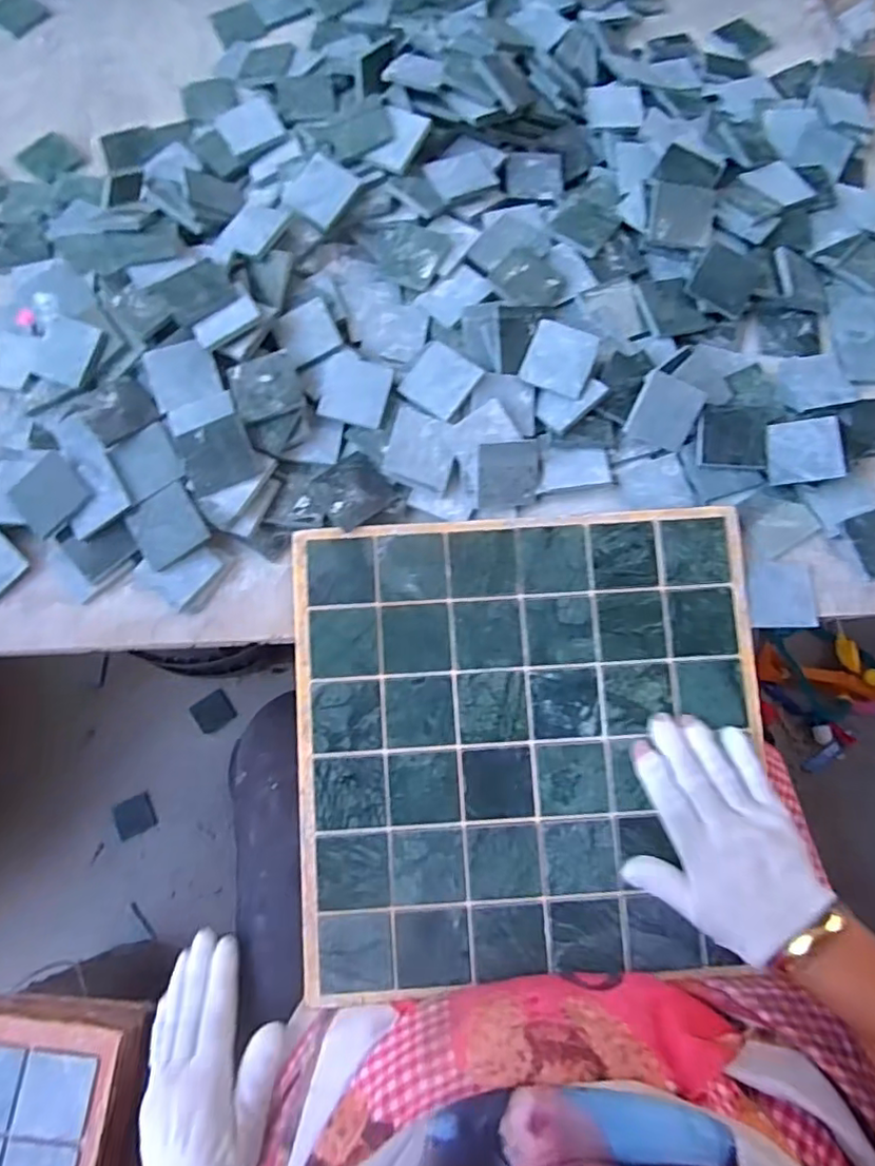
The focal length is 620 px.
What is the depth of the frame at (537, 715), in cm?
44.4
